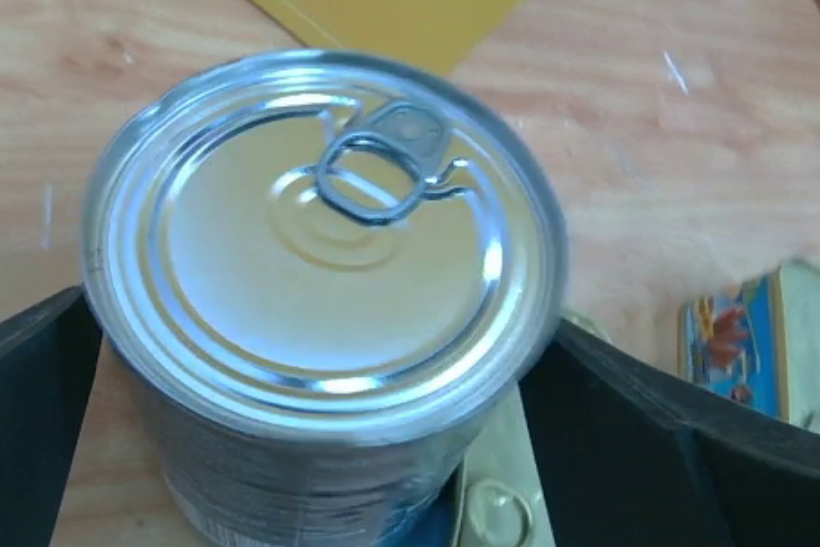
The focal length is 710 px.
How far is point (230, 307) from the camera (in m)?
0.11
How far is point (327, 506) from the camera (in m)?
0.12
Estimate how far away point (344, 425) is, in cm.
10.3
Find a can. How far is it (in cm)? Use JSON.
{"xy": [324, 241], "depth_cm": 11.8}
